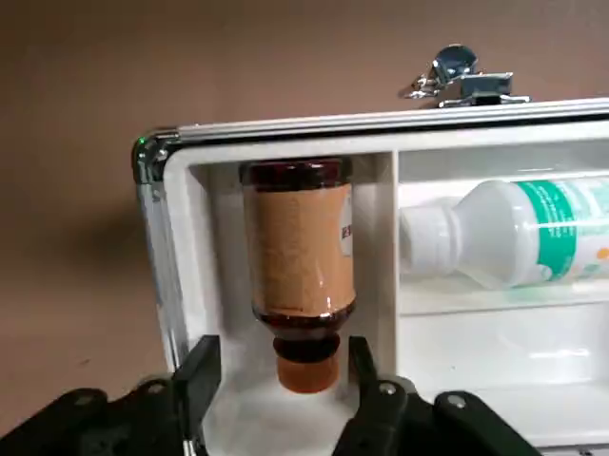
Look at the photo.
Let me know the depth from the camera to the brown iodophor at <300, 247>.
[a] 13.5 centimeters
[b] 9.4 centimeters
a

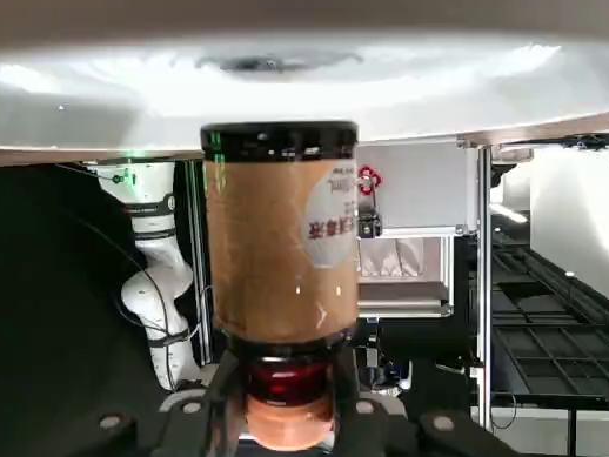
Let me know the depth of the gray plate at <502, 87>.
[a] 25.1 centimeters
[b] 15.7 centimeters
b

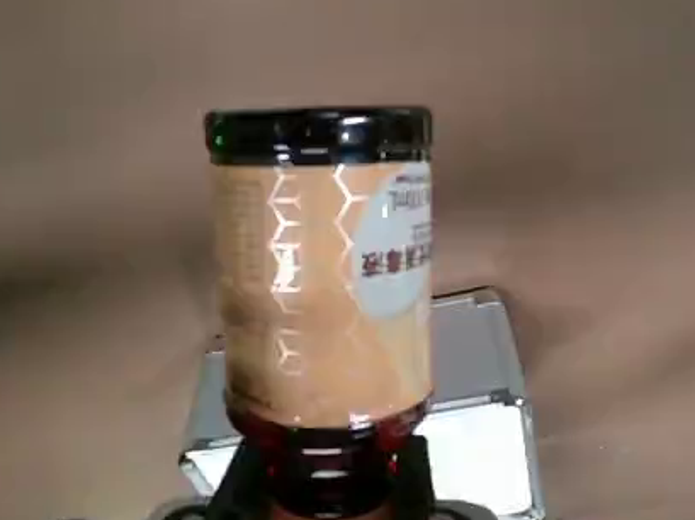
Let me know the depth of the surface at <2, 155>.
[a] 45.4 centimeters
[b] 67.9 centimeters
a

